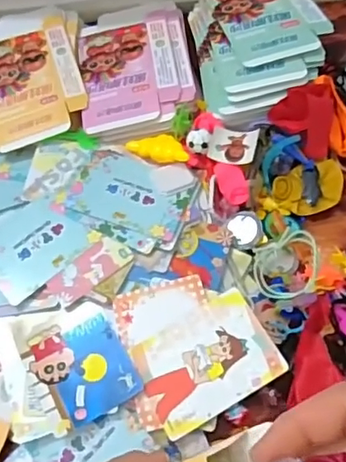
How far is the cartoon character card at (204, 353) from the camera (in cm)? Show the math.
Edge pixels: (141, 420), (269, 335)
Physical size ≈ 10.0 cm
Size in the image = √((269 - 141)² + (420 - 335)²) = 154 px
Focal length ≈ 550 px
Distance = focal length × physical size / size in the image = 550 × 10.0 / 154 = 35.7 cm
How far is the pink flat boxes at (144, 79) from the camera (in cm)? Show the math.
Edge pixels: (137, 6), (137, 136)
Physical size ≈ 11.2 cm
Size in the image = 136 - 6 = 130 px
Distance = focal length × physical size / size in the image = 550 × 11.2 / 130 = 47.4 cm
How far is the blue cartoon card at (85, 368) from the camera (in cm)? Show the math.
Edge pixels: (54, 325), (101, 417)
Physical size ≈ 6.7 cm
Size in the image = √((101 - 54)² + (417 - 325)²) = 103 px
Distance = focal length × physical size / size in the image = 550 × 6.7 / 103 = 35.8 cm
